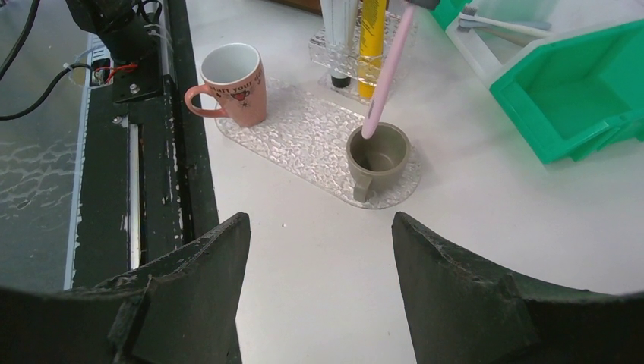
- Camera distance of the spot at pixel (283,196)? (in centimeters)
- approximately 38.3 cm
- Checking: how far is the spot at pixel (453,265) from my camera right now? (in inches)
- approximately 3.4 in
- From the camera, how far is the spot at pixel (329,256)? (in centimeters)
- approximately 34.6 cm
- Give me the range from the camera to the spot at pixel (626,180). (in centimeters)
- approximately 37.0 cm
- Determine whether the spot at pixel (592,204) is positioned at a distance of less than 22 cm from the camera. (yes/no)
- no
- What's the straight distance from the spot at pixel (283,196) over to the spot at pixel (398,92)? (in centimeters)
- approximately 21.8 cm
